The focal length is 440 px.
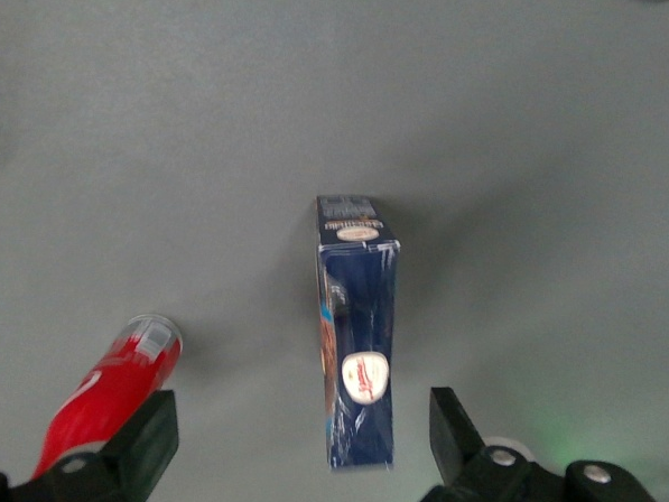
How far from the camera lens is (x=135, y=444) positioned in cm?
11.7

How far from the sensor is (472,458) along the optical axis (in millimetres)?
106

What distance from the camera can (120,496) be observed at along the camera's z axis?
0.086 meters

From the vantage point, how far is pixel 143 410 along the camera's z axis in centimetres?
13.0

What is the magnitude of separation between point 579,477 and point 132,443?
110 millimetres

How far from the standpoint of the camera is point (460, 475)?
3.89 inches

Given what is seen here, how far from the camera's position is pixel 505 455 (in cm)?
10.2

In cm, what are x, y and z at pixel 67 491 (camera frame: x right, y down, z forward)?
(-5.7, 5.2, 9.3)

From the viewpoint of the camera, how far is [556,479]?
102 millimetres

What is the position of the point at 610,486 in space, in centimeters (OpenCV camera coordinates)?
(5.7, 4.9, 9.0)

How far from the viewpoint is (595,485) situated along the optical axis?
91 millimetres
